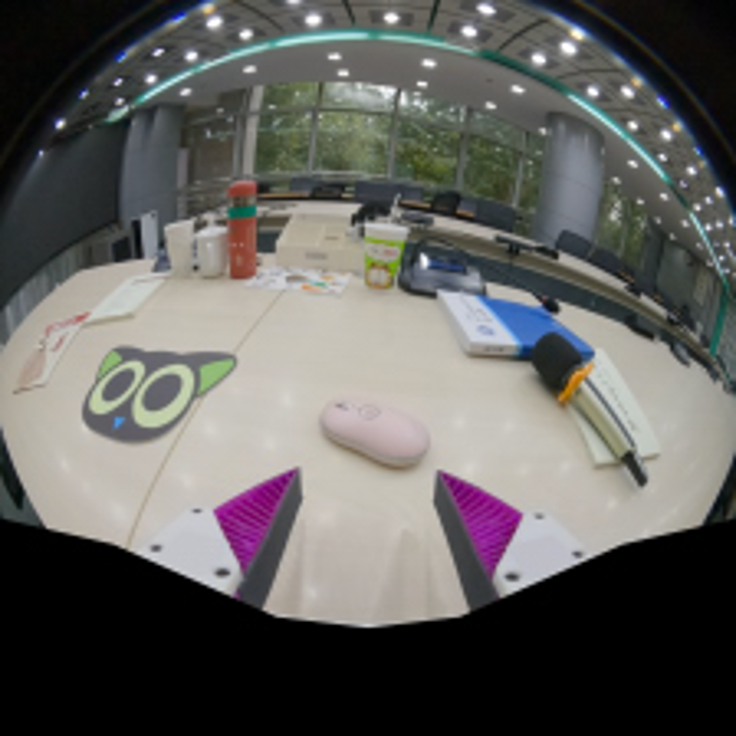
Depth comparison of the spot at 379,589 and the spot at 356,445: the farther is the spot at 356,445.
The spot at 389,497 is at a depth of 0.22 meters.
The camera's distance to the spot at 320,271 comes out to 0.65 meters.
Measured point to point, the spot at 320,271 and the spot at 389,497 are 0.56 meters apart.
The camera sees the spot at 583,202 at a depth of 2.38 meters.
Of the spot at 533,481 and the spot at 185,399, the camera is farther from the spot at 185,399.
The 3D distance between the spot at 379,589 and the spot at 533,481 comes to 0.19 meters.
